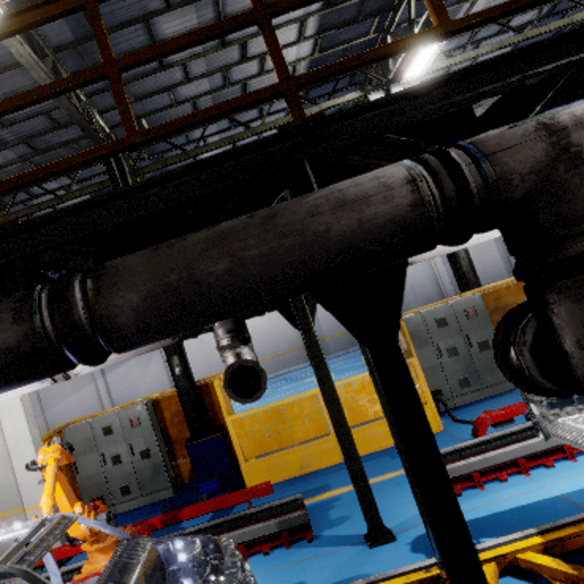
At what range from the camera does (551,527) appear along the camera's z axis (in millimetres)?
5701

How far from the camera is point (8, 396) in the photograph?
6845mm

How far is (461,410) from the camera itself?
38.2 ft

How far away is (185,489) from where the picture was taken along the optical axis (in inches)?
456

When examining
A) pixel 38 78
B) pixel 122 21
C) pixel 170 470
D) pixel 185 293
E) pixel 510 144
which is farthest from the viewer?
pixel 170 470

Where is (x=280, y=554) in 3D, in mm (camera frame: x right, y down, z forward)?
(-222, 3642, 7201)

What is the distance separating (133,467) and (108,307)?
33.2ft

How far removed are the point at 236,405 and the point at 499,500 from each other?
15.7 meters

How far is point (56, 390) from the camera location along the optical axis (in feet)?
90.5

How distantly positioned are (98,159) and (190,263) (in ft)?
3.66

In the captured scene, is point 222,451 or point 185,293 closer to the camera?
point 185,293

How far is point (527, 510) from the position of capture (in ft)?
22.0

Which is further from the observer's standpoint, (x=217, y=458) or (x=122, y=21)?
(x=217, y=458)

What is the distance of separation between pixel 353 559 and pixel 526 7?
19.9ft

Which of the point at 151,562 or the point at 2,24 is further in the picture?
the point at 151,562

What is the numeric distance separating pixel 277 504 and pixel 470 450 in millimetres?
3045

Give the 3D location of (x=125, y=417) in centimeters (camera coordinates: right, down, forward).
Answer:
(-391, 289, 1132)

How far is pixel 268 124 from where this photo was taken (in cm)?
1382

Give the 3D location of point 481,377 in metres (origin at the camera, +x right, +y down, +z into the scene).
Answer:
(4.03, 1.86, 12.06)

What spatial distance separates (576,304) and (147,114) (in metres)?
12.1

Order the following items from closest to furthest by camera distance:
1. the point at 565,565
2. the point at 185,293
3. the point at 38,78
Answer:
1. the point at 185,293
2. the point at 565,565
3. the point at 38,78

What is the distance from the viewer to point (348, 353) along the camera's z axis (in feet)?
91.8

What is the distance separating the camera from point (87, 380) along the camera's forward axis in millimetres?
27771
